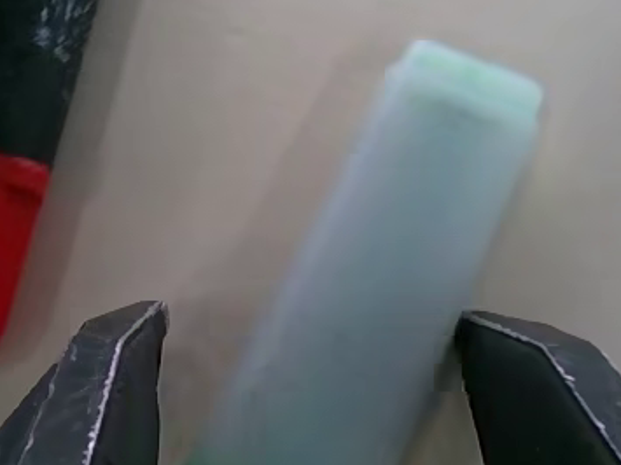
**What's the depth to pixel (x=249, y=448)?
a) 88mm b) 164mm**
a) 88mm

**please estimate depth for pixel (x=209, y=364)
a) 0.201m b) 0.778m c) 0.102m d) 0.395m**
c) 0.102m

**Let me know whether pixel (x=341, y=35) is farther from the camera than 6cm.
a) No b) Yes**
b) Yes

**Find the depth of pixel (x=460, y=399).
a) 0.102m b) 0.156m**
a) 0.102m

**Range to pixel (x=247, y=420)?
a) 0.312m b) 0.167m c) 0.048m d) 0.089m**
d) 0.089m

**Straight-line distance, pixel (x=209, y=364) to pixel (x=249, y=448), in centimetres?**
1.7cm

